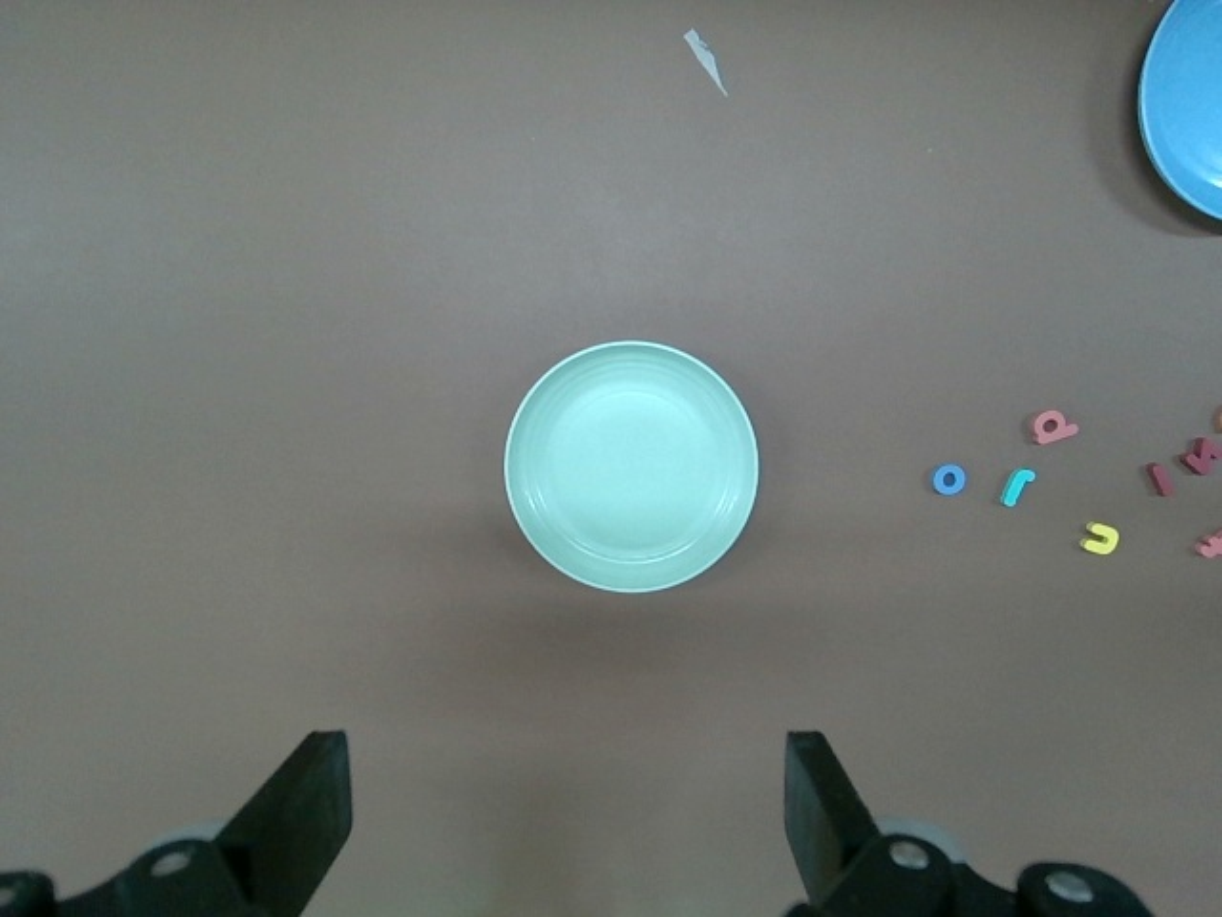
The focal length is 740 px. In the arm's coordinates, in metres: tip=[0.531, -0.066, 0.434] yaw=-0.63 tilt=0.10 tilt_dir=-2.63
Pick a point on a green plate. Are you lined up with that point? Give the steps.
Green plate: at (631, 449)
Going straight down, the gripper lands at: (626, 446)
Gap right in the picture ≈ 0.005 m
Gap up in the picture ≈ -0.003 m
Picture right, in the arm's axes = (cos(yaw), sin(yaw)) = (cos(-0.63), sin(-0.63)) = (0.808, -0.589)
Picture up, in the arm's axes = (-sin(yaw), cos(yaw)) = (0.589, 0.808)
Move = gap right × picture right + gap up × picture up = 0.005 × (0.808, -0.589) + (-0.003) × (0.589, 0.808) = (0.002, -0.005) m
Target = tip + move = (0.531, -0.066) + (0.002, -0.005) = (0.533, -0.071) m
Length of the move = √(0.002² + (-0.005)²) = 0.005 m
Lined up (within 0.02 m)? 0.005 < 0.02, so yes
